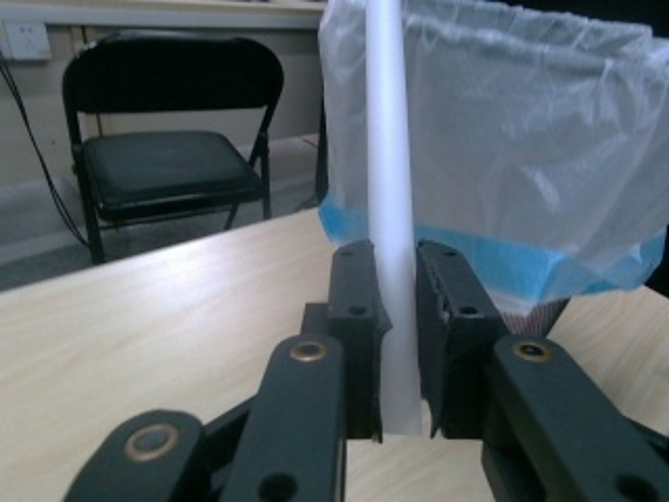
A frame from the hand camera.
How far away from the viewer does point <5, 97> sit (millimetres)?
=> 1219 millimetres, roughly.
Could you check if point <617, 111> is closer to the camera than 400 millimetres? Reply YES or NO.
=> YES.
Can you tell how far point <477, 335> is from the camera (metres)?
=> Roughly 0.077 metres from the viewpoint.
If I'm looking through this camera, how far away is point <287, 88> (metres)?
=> 1.817 metres.
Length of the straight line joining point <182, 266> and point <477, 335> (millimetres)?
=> Best guess: 430 millimetres.
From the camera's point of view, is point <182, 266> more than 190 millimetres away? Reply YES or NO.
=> YES.
